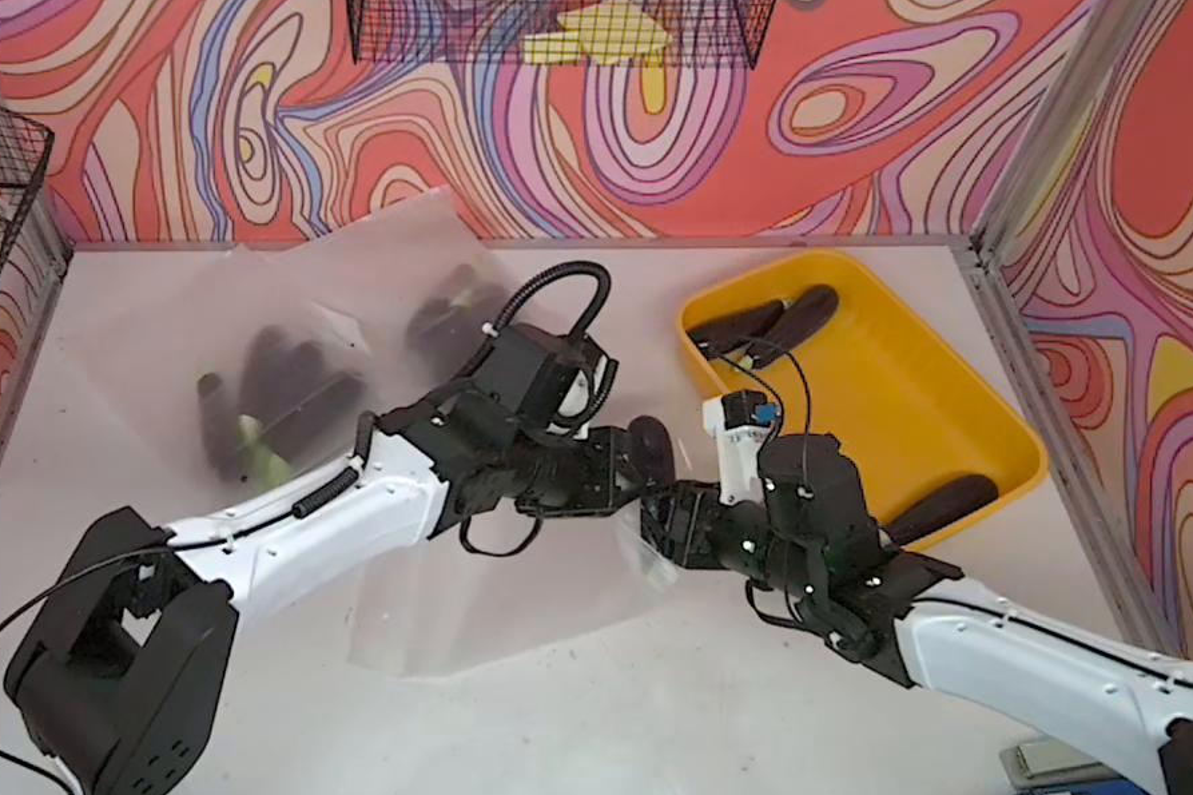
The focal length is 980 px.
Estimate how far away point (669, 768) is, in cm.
83.9
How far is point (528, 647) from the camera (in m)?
0.900
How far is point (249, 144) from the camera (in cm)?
115.7
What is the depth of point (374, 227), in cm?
121.4
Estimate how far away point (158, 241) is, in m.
1.254
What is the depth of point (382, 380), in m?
1.060
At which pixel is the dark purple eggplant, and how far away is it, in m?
(218, 434), 1.019 m
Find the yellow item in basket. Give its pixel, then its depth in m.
(604, 32), 0.927 m
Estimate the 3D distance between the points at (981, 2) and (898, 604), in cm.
70.6
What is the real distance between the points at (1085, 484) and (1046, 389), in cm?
12.5
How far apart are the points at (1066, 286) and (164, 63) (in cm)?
104.4
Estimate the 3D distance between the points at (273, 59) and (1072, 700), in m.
0.917
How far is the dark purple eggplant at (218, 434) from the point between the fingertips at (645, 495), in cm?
45.3
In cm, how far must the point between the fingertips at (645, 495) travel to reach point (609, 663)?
17.4
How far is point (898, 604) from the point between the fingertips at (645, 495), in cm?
24.9
